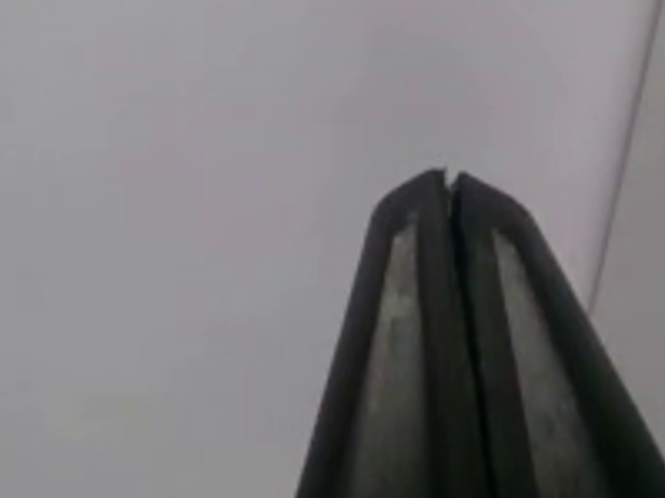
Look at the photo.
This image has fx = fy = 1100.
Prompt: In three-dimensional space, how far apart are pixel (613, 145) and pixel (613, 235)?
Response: 6.3 cm

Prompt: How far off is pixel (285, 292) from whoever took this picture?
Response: 78.3 cm

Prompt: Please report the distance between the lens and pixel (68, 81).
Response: 67.1 cm

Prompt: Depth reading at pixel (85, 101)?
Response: 68.0 cm

